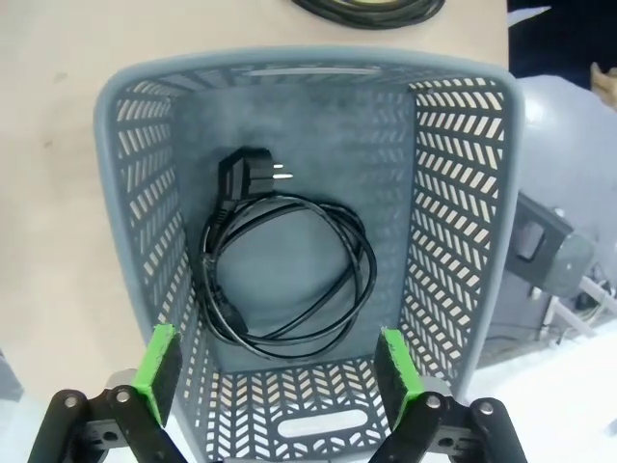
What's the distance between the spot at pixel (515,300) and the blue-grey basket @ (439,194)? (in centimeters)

164.9 cm

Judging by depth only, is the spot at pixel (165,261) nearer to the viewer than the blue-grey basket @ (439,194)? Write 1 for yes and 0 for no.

1

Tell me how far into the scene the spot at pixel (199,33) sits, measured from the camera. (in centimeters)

Looks like 22.8 cm.

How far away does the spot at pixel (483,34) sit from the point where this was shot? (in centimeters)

The depth is 25.7 cm.

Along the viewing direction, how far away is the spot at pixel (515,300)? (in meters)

It's roughly 1.557 m from the lens.

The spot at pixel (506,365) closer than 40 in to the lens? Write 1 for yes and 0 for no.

0

